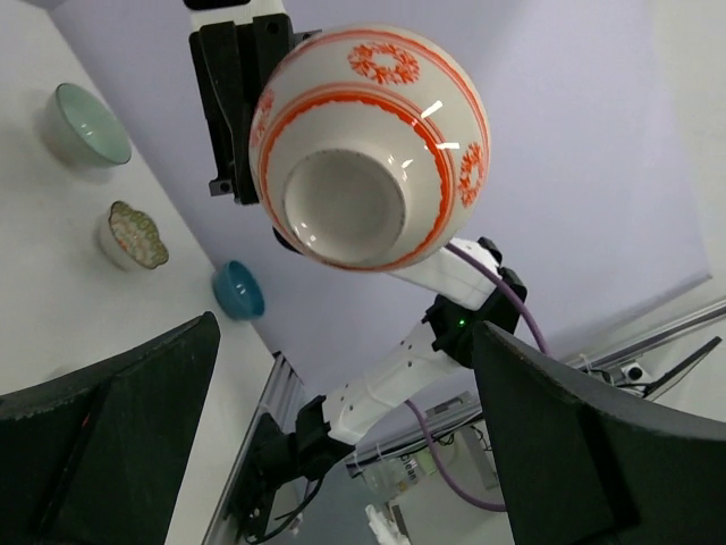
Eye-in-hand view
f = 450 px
Q1. Roughly how far is the spot at column 553, row 118 from the spot at column 144, row 246 in the actual scene, in meters? Digits only.
A1. 0.704

Q2. What's the range from the camera to the spot at column 144, row 246, in meters? Digits only.
A2. 0.609

Q3. how far between the spot at column 171, row 81 and the spot at column 543, row 60
(Unit: meters) Digits only.
A3. 0.639

Q4. At what distance from the camera does the spot at column 22, row 403 appear, in meters? Digits only.
A4. 0.076

Q5. distance camera the spot at column 171, row 81
(Unit: meters) Digits only.
A5. 0.759

Q6. From this vantage point, how far off is the spot at column 699, row 116, in meters? Digits only.
A6. 0.785

Q7. Tell me how far into the scene the spot at column 543, row 60 sits, measured from the camera. (Unit: meters) Digits only.
A7. 0.750

Q8. How far off is the spot at column 99, row 301 from whoever took this picture, in meters? Digits only.
A8. 0.512

